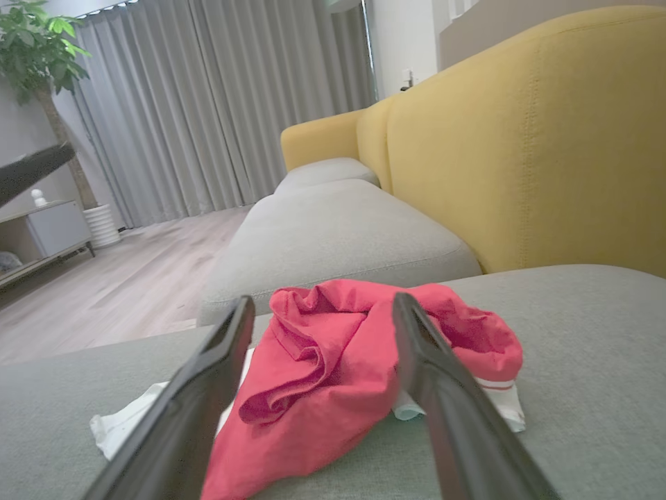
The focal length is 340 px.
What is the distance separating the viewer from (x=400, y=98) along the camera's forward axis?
4.498ft

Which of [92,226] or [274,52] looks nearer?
[92,226]

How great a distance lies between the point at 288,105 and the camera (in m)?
3.484

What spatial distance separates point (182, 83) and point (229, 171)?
0.917 metres

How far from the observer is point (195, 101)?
3432 mm

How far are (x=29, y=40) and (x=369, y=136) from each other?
261.4cm

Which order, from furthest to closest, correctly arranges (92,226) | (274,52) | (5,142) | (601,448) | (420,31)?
1. (274,52)
2. (92,226)
3. (5,142)
4. (420,31)
5. (601,448)

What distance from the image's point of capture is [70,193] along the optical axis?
2967 millimetres

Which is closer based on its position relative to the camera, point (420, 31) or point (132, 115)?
point (420, 31)

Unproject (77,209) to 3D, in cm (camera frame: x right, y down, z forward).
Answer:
(-204.4, -32.8, 264.6)

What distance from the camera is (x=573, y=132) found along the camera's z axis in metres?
0.505

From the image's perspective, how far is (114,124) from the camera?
3.458 m

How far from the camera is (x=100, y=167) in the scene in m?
3.555

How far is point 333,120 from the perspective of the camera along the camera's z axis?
2778 mm

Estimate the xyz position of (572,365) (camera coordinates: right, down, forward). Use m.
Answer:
(0.186, 0.090, 0.262)

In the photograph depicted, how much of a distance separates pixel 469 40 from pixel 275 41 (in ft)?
8.328

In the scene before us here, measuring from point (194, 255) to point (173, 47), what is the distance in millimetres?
2318
